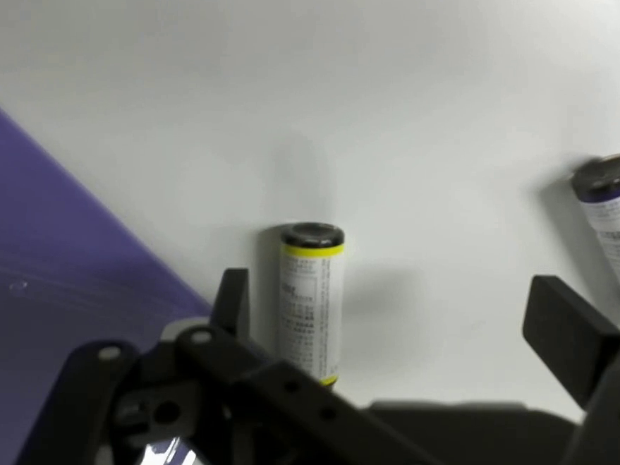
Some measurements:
* **nearer of pixel [539, 27] and pixel [439, 312]:** pixel [539, 27]
* **d(pixel [439, 312], pixel [539, 27]):** 11.3 cm
* **line length pixel [382, 133] to pixel [228, 114]:** 5.7 cm
* **pixel [382, 133] depth value:** 19.3 cm
